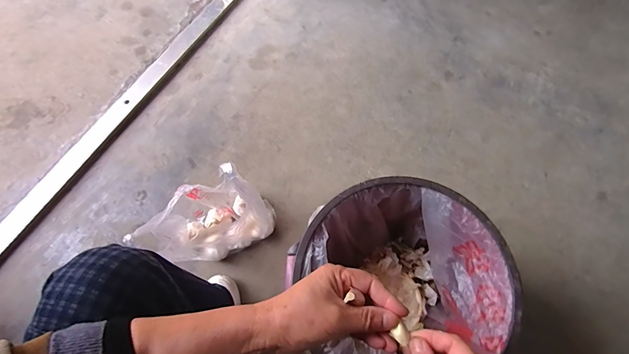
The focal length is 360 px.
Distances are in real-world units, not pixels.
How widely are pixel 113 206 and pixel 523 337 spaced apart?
0.925 metres

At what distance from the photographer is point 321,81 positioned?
0.938 metres

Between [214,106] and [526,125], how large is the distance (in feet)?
2.561

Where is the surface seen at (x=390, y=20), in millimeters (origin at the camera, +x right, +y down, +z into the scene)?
(215, -443, 1006)

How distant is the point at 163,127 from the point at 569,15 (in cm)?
115.9

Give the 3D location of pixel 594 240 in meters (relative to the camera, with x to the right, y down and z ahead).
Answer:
(0.602, 0.136, 0.765)

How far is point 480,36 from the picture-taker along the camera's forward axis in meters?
0.959

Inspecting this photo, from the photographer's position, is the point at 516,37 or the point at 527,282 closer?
the point at 527,282

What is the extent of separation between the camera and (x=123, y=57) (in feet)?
3.156

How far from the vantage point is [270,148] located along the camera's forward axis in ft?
2.866

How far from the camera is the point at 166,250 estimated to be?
1.933 feet

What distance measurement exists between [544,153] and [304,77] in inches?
24.33

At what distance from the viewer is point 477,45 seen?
0.948 meters

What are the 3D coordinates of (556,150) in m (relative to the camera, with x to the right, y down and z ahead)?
(0.579, -0.065, 0.853)

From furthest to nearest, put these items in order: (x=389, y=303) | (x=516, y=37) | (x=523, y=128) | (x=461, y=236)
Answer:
(x=516, y=37)
(x=523, y=128)
(x=461, y=236)
(x=389, y=303)

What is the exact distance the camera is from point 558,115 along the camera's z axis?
887mm

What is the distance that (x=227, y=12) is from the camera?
1.024 m

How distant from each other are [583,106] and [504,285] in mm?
689

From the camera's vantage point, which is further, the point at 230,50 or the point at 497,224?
the point at 230,50

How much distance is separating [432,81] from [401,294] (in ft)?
1.876

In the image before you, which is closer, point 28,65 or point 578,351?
point 578,351

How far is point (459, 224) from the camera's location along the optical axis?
481mm

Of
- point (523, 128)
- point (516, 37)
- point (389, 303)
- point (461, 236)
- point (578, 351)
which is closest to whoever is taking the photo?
point (389, 303)
